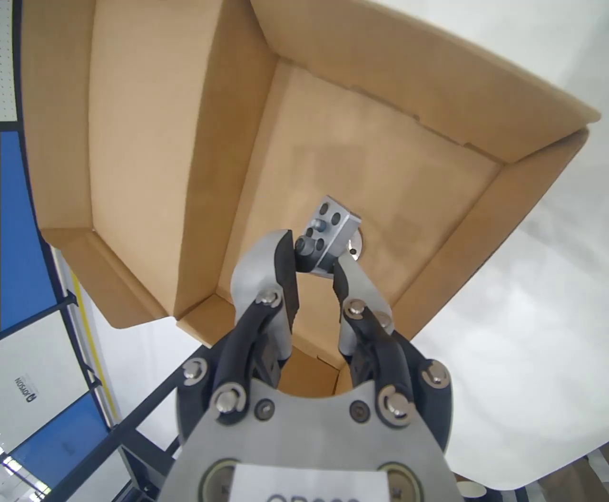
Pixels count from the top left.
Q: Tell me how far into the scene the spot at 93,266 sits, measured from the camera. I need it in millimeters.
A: 263mm
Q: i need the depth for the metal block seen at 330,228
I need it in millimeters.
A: 123mm
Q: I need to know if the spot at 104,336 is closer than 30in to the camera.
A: No
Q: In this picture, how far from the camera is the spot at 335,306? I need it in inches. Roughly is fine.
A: 10in
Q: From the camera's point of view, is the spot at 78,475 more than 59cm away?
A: No
